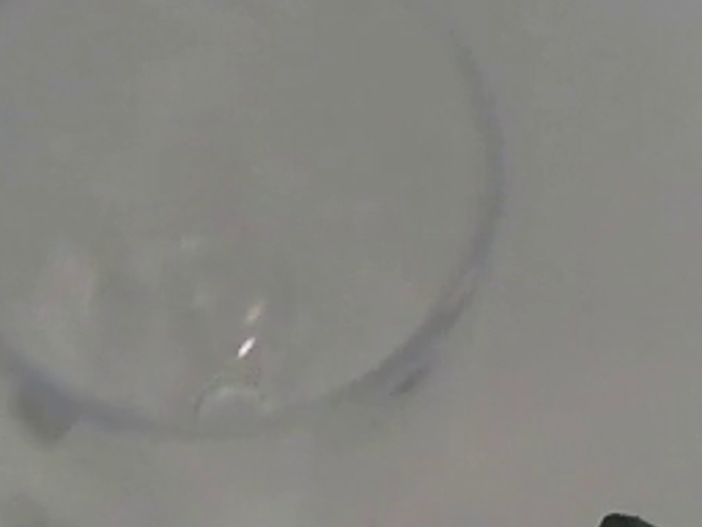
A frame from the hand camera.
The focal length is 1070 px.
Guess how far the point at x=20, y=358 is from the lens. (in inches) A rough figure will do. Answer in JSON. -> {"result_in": 11}
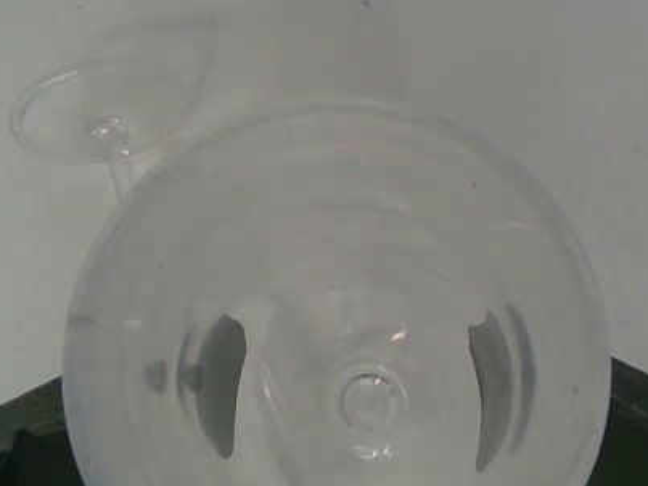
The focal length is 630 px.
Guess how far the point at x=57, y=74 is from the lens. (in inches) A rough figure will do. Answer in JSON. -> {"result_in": 12}
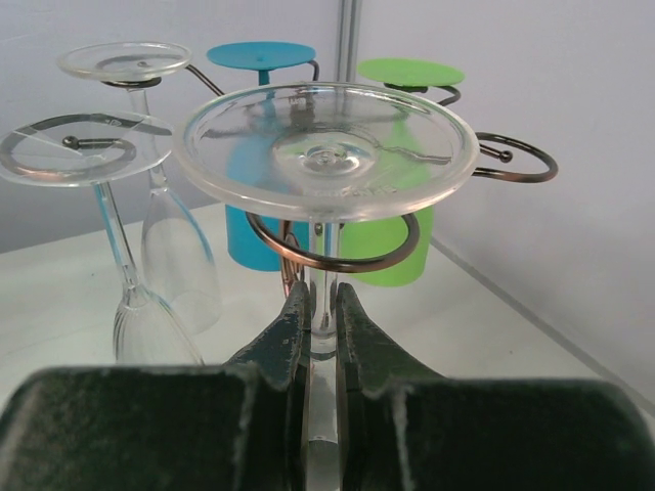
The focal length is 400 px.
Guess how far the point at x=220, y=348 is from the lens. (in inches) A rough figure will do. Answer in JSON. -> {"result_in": 19}
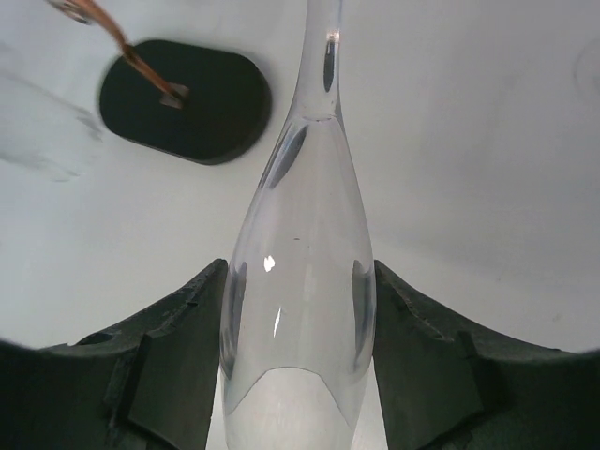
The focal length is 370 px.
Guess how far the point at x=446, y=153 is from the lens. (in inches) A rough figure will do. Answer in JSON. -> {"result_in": 12}
